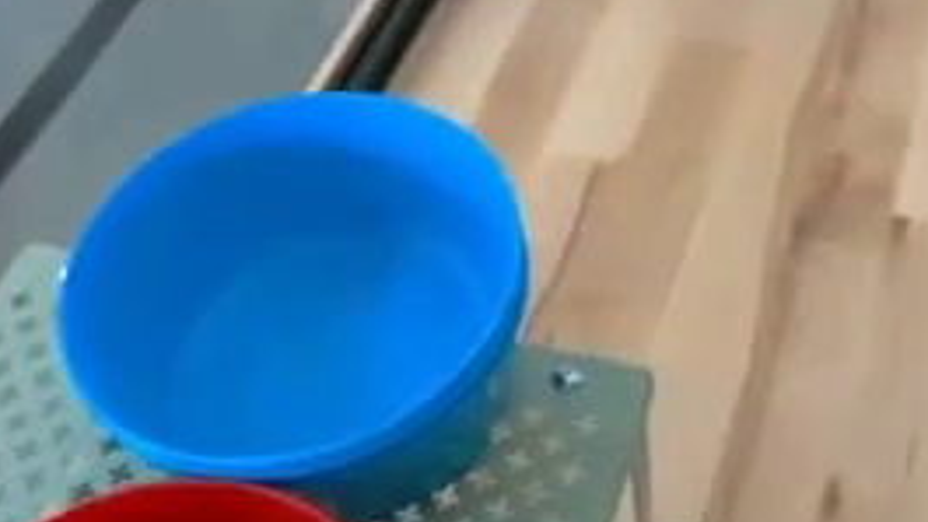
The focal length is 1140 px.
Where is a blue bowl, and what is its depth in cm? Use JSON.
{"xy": [295, 264], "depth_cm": 33.7}
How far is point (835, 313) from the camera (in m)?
0.515
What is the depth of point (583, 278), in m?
0.535
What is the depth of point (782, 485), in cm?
47.1
